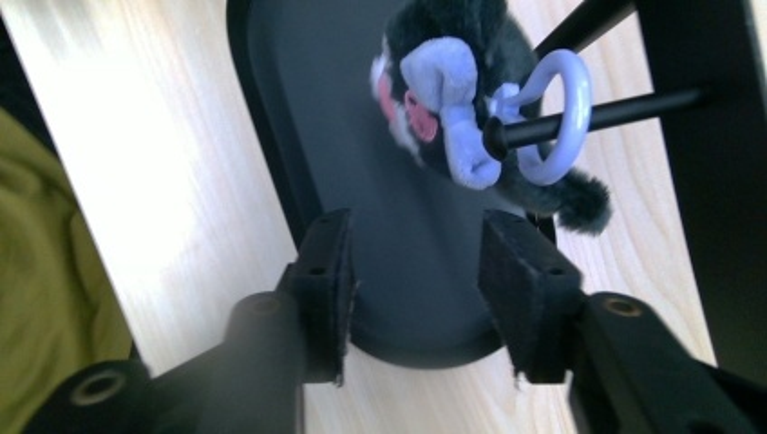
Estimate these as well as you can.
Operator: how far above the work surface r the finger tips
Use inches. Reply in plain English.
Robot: The fingertips are 6.1 inches off the work surface.
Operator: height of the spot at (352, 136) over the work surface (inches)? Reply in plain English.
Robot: Relative to the work surface, the height of the spot at (352, 136) is 0.0 inches.
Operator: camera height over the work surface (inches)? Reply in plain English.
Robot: The lens's height over the work surface is 10.5 inches.
